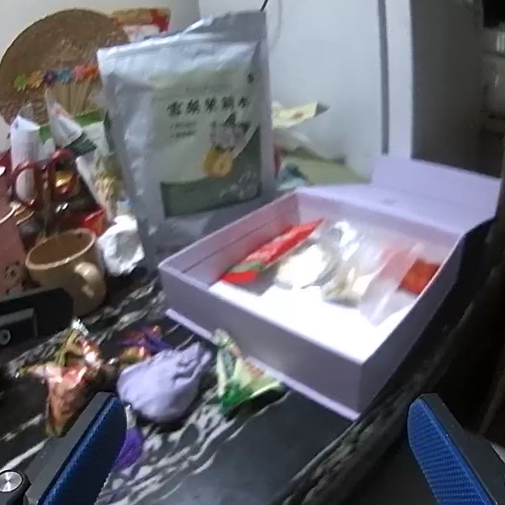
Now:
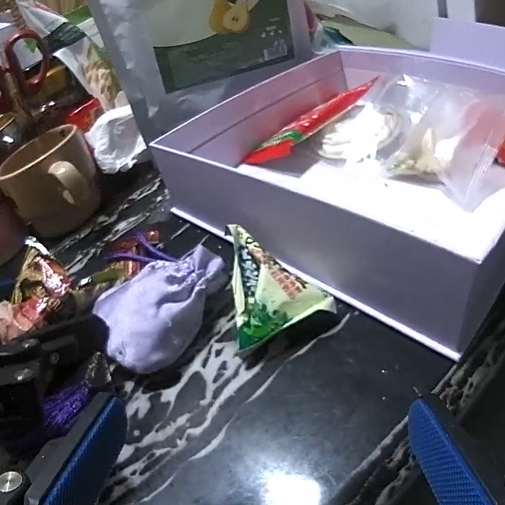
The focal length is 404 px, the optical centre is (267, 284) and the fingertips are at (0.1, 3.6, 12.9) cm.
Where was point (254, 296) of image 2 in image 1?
[231, 378]
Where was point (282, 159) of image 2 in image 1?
[248, 283]
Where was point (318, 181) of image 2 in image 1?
[272, 301]
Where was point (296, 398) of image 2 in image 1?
[257, 439]
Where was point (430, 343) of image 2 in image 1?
[337, 410]
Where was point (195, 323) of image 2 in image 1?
[193, 392]
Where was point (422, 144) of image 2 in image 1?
[347, 278]
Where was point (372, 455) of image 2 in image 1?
[301, 471]
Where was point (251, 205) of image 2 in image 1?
[226, 317]
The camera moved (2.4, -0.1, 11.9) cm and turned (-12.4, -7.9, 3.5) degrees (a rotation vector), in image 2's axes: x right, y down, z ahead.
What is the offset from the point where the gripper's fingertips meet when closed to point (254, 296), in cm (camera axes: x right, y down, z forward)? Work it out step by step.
In image 1: (231, 378)
Lens distortion: small
Without the rotation = (231, 378) rotated by (12.4, 7.9, -3.5) degrees = (290, 289)
Parallax in x = 290 − 254 = 36 px
Pixels from centre = 290 − 267 = 23 px
Depth = (focal length × move right − pixels from centre × move ahead) ÷ parallax = (404 × 2.4 − 23 × 11.9) ÷ 36 = (969.6 − 273.7) ÷ 36 = 695.9 ÷ 36 = 19.3 cm
Right of the camera = (x − centre x) × depth ÷ focal length = (254 − 267) × 19.3 ÷ 404 = -0.6 cm
Down from the camera = (y − centre y) × depth ÷ focal length = (296 − 284) × 19.3 ÷ 404 = 0.6 cm
Offset = (right, down, depth) − fingertips = (-0.6, 0.6, 19.3) − (0.1, 3.6, 12.9) = (-0.7, -3.0, 6.4) cm
Is that point where the fingertips would close? no
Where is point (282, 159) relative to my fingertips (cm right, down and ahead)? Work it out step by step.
In image 1: (248, 283)
Lens distortion: too large to triangulate
Estimated depth ≈ 30.2 cm
Right of the camera ≈ 1.1 cm
Down from the camera ≈ -9.6 cm
Offset = (right, down, depth) − fingertips = (1.1, -9.6, 30.2) − (0.1, 3.6, 12.9) = (1.0, -13.2, 17.3) cm
Is that point where the fingertips would close? no
